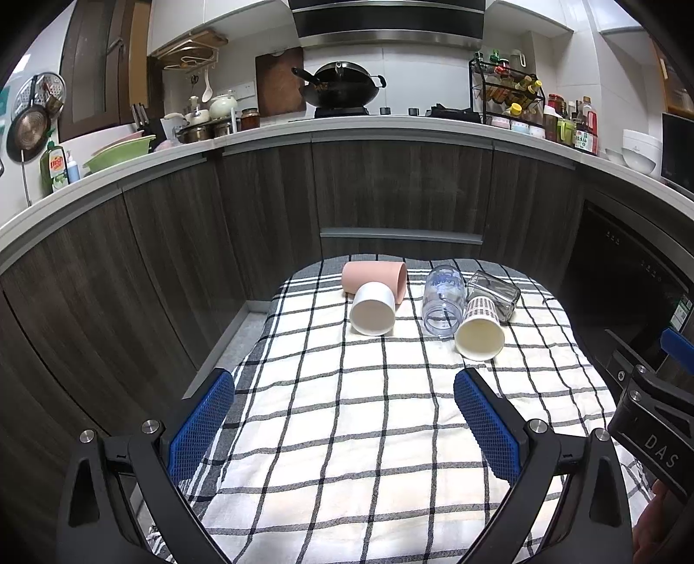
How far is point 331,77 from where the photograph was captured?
715 millimetres

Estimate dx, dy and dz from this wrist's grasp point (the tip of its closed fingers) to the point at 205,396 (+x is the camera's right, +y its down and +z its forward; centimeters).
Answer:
(-4.9, 0.2, -5.0)

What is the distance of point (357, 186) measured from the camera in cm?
83.3

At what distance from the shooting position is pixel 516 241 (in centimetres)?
83.0

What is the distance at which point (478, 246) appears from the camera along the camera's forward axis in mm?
873

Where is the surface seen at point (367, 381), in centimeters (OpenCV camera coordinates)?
(3.0, 11.4, 34.0)

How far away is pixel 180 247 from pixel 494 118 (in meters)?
1.318

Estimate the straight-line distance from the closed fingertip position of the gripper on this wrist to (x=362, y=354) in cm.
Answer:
25.6

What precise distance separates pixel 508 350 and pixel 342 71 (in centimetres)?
93.1

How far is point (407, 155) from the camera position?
2.441 feet

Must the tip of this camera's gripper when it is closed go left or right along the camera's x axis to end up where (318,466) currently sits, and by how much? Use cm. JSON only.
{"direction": "left", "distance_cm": 2.8}

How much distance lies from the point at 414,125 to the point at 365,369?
0.706m

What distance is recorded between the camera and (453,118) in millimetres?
779

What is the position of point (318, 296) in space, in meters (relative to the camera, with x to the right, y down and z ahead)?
(-0.049, 0.002, 0.509)

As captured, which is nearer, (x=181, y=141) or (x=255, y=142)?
(x=255, y=142)

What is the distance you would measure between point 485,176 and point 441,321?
63.5 centimetres

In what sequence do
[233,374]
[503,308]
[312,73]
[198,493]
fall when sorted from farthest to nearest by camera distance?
1. [312,73]
2. [503,308]
3. [233,374]
4. [198,493]

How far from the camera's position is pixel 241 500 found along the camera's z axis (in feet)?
0.660

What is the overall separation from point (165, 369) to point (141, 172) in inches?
23.06

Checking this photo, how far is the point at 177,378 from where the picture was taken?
727 millimetres

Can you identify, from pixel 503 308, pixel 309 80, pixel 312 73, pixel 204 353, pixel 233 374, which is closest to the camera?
pixel 233 374

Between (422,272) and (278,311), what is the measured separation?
1.025 feet

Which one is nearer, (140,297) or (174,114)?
(140,297)

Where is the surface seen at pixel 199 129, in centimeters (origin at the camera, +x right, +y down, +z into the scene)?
(-77.5, -88.6, 107.3)

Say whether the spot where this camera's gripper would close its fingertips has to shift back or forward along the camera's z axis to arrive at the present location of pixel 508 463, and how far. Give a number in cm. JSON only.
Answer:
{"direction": "back", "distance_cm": 7.3}

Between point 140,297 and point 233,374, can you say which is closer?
point 233,374

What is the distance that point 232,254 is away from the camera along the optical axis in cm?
105.3
